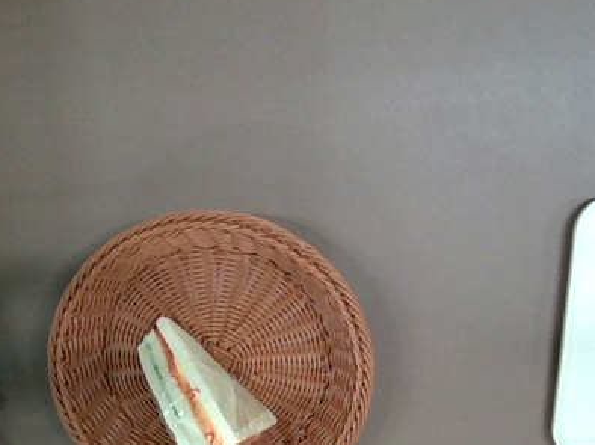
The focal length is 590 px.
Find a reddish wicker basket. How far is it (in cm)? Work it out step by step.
Pixel: (280, 338)
Edge pixels: (50, 365), (372, 365)
Apparent size = 372 - 50 = 322 px
True size ≈ 28.7 cm
Depth = focal length · true size / apparent size = 590 · 28.7 / 322 = 52.6 cm
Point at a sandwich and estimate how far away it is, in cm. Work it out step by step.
Pixel: (200, 400)
Edge pixels: (166, 421), (221, 366)
Apparent size = √((221 - 166)² + (421 - 366)²) = 78 px
True size ≈ 6.9 cm
Depth = focal length · true size / apparent size = 590 · 6.9 / 78 = 52.2 cm
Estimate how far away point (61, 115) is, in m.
0.531
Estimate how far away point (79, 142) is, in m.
0.536
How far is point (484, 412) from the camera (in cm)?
59.2
